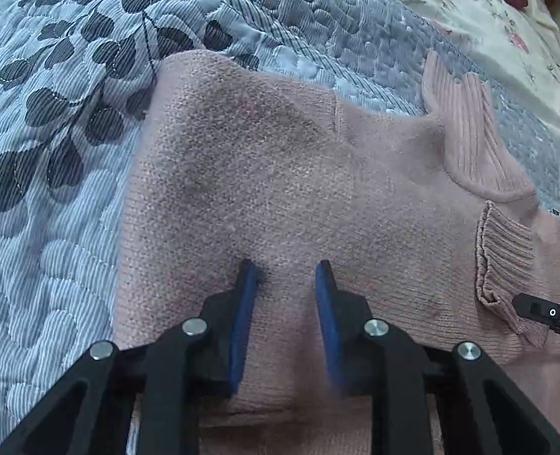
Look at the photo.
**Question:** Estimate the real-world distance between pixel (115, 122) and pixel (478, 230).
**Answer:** 24.4 cm.

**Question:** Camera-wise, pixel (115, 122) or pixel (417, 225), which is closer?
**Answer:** Pixel (115, 122).

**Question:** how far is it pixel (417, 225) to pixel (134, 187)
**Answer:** 14.8 cm.

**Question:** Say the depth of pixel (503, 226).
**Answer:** 20.3 cm.

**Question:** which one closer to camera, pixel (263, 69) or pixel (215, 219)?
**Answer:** Pixel (215, 219).

